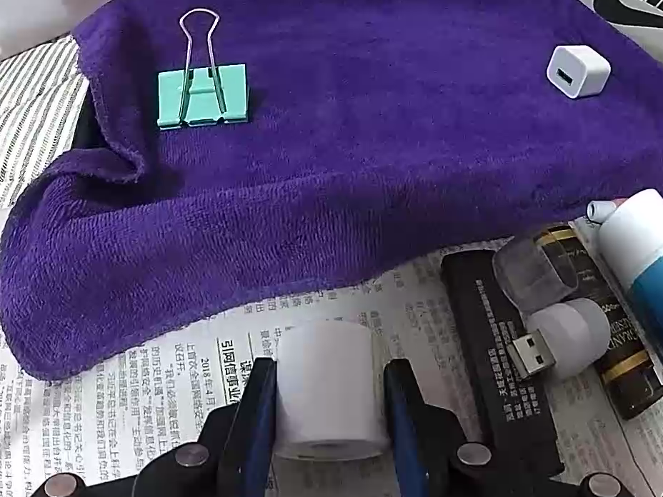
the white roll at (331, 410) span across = 26 mm
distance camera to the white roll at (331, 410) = 97 mm
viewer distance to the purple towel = 190 mm
